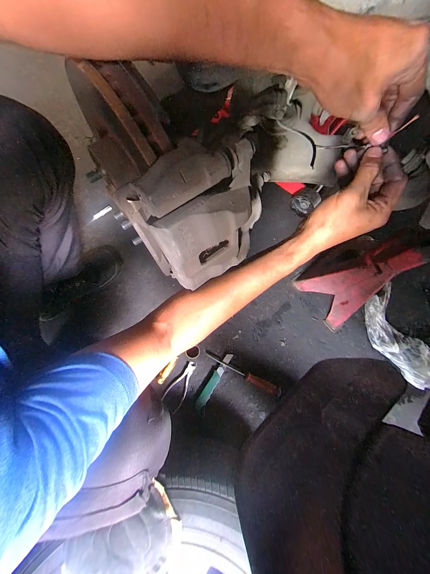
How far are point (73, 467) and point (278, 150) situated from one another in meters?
0.530

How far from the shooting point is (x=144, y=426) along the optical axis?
26.4 centimetres

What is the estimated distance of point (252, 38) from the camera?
0.538 feet

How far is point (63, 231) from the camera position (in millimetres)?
444

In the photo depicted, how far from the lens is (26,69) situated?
91.2cm

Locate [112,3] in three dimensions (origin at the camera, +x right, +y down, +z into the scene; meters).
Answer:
(-0.068, -0.188, 0.139)

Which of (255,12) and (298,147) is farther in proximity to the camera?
(298,147)

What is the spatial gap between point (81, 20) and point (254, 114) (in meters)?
0.240

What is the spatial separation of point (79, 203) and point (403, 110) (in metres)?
0.883

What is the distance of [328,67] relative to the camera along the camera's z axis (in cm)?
18.1

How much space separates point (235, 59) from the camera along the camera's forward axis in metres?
0.180

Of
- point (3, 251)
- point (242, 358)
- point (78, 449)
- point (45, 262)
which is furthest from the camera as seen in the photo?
point (242, 358)

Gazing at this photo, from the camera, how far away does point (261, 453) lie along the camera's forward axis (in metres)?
0.443

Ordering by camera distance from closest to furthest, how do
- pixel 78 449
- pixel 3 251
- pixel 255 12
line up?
pixel 255 12
pixel 78 449
pixel 3 251

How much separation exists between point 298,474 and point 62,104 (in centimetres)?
136.4

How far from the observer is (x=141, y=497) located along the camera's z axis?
252mm

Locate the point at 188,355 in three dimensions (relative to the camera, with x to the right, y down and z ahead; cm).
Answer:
(-8.1, 20.6, 62.4)

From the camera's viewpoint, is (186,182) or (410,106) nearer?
(186,182)

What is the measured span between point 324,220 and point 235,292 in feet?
0.492

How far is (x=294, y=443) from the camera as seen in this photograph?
42.8cm

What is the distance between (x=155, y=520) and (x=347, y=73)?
66.7 cm

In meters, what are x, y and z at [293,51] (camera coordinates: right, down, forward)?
(0.066, -0.197, 0.175)

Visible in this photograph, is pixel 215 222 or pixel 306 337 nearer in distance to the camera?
pixel 215 222
